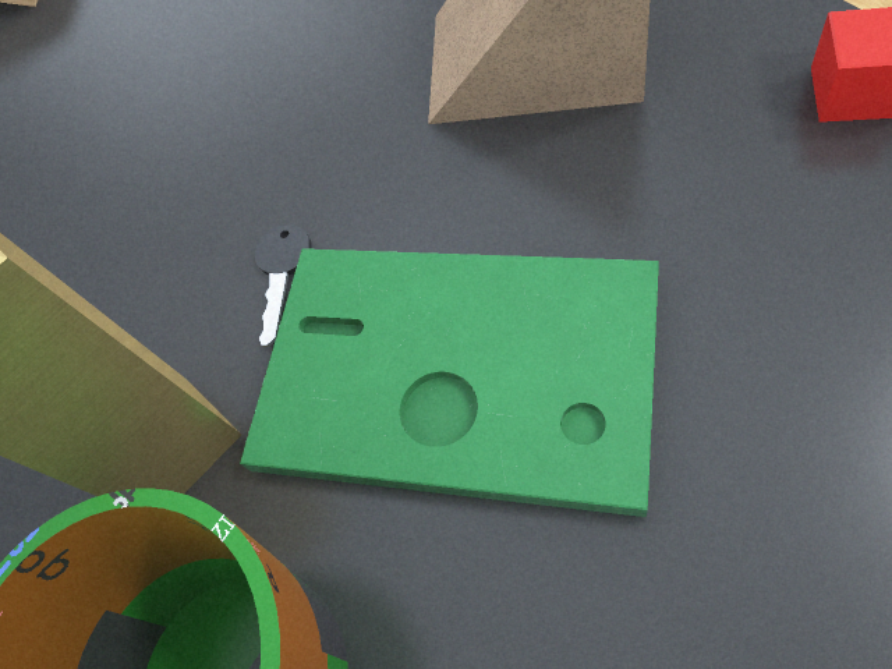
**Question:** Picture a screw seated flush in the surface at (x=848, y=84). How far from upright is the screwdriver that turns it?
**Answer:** Approximately 90 degrees

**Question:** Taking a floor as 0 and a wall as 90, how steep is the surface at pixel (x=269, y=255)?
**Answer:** Approximately 0 degrees

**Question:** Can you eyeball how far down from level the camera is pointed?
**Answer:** Approximately 61 degrees

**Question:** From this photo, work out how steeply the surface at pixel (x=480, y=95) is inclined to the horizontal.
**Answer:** Approximately 90 degrees

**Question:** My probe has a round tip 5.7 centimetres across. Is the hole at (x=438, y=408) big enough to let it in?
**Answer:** No

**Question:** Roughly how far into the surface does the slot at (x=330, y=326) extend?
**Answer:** Approximately 0.5 centimetres

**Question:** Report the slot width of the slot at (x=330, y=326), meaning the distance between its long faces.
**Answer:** Approximately 0.7 centimetres

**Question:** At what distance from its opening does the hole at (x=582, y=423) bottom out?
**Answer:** Approximately 0.4 centimetres

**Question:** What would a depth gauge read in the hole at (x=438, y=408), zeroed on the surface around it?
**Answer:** Approximately 0.5 centimetres

